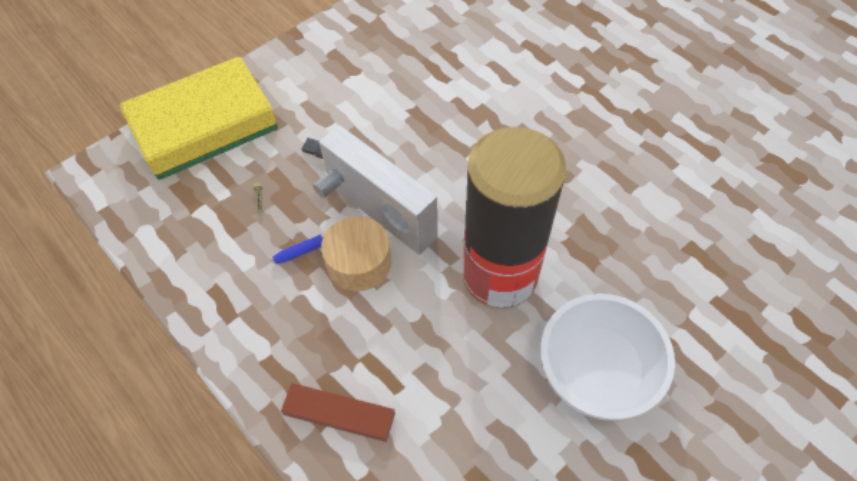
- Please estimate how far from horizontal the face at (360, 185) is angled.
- 90°
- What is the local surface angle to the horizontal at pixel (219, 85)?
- 0°
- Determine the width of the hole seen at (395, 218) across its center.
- 2.6 cm
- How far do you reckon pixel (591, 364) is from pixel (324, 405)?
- 17.3 cm
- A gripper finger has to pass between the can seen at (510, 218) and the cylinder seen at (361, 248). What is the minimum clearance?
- 5.1 cm
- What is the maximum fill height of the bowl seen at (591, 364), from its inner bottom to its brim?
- 2.2 cm
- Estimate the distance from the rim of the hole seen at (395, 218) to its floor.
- 0.4 cm
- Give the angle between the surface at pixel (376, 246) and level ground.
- 0°
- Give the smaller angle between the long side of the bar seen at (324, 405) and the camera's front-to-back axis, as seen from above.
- 73°
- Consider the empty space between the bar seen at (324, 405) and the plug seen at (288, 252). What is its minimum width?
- 9.2 cm
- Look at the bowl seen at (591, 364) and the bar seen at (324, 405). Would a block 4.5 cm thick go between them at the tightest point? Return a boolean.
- True
